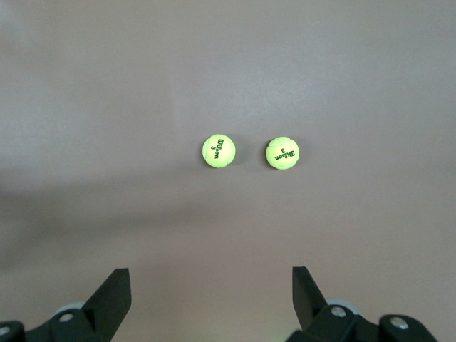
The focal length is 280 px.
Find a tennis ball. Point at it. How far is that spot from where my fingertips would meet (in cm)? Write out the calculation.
Where the fingertips would meet: at (211, 272), depth ~ 16.4 cm
Tennis ball: at (219, 149), depth ~ 54.6 cm
Forward = object depth - fingertip depth = 54.6 - 16.4 = 38.2 cm
Right of the fingertips ~ -1.0 cm
Down from the fingertips ~ -10.5 cm
Distance = sqrt(forward**2 + right**2 + down**2) = sqrt(38.2**2 + (-1.0)**2 + (-10.5)**2) = 39.6 cm
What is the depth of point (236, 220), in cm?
63.6
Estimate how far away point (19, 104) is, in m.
0.58
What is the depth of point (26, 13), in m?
0.55
